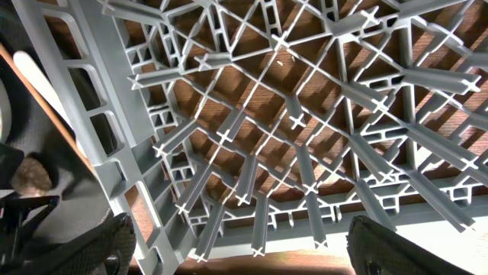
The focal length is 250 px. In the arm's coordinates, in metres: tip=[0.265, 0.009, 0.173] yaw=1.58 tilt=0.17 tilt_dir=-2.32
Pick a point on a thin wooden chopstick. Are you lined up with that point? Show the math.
Thin wooden chopstick: pixel (44, 105)
Where the gripper would land: (263, 118)
Gap right in the picture ~ -0.264 m
Gap up in the picture ~ 0.006 m
Picture right, in the arm's axes = (cos(yaw), sin(yaw)) = (cos(1.58), sin(1.58)) = (-0.009, 1.000)
Picture up, in the arm's axes = (-sin(yaw), cos(yaw)) = (-1.000, -0.009)
Move = gap right * picture right + gap up * picture up = -0.264 * (-0.009, 1.000) + 0.006 * (-1.000, -0.009) = (-0.004, -0.264) m
Target = tip + move = (0.265, 0.009) + (-0.004, -0.264) = (0.261, -0.255) m
Length of the move = sqrt((-0.004)**2 + (-0.264)**2) = 0.264 m
Lined up (within 0.02 m)? 0.264 >= 0.02, so no
